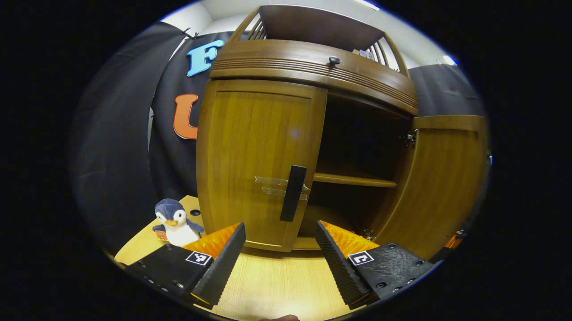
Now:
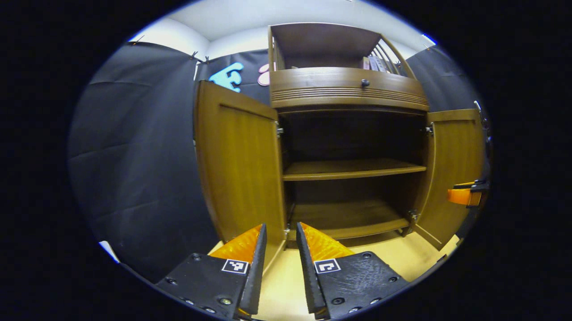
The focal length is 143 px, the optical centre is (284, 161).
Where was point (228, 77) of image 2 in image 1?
[205, 53]
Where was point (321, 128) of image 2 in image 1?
hidden
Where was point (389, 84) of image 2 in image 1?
[371, 72]
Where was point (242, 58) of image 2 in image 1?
[227, 36]
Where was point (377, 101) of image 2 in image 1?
[346, 86]
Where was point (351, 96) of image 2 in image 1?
[313, 73]
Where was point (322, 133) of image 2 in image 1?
hidden
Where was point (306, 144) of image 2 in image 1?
hidden
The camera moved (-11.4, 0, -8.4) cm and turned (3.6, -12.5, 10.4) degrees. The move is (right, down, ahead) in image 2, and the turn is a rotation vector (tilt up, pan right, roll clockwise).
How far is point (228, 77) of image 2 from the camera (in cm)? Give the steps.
Match in image 1: (205, 53)
Lens distortion: too large to triangulate
Depth ≈ 77.3 cm
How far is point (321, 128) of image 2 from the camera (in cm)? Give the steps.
Match in image 1: hidden, so can't triangulate
Depth ≈ 66.0 cm
